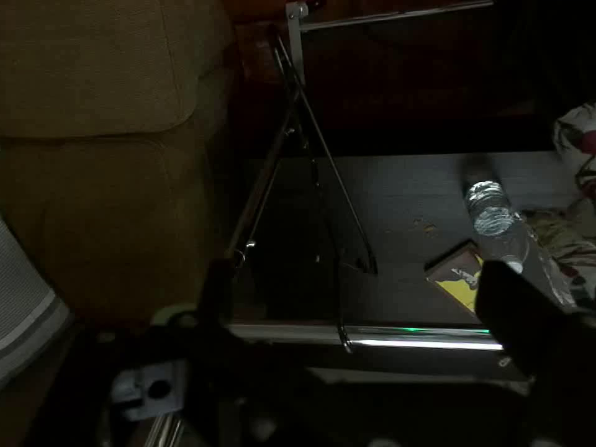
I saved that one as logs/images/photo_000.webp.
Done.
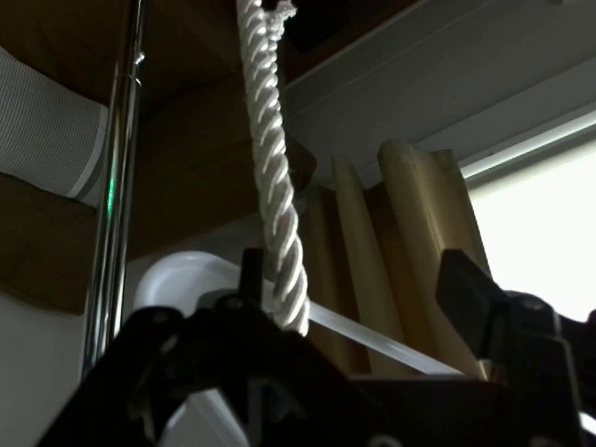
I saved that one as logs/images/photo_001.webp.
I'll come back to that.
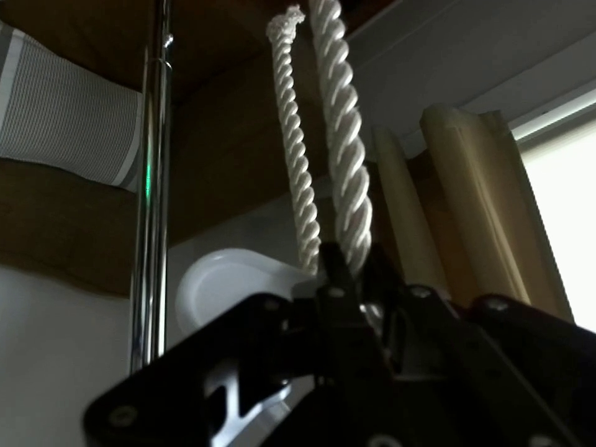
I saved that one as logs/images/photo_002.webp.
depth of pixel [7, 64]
993 millimeters.
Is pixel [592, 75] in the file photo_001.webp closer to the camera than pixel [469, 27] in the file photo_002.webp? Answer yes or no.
Yes.
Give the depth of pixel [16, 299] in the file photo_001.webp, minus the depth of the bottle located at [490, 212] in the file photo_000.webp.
500 millimeters.
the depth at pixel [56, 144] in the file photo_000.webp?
819 millimeters.
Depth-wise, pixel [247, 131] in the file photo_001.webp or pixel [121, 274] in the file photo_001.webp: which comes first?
Pixel [121, 274] in the file photo_001.webp.
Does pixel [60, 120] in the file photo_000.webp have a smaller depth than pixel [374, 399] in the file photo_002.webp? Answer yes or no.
No.
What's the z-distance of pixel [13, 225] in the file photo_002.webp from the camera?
1120 millimeters.
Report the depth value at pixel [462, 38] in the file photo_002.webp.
1422 millimeters.
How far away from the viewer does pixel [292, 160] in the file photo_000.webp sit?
787 millimeters.
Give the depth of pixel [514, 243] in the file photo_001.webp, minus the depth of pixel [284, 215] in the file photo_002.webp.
-455 millimeters.
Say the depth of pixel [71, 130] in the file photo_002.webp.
1114 millimeters.
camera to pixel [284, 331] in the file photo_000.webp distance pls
431 millimeters.
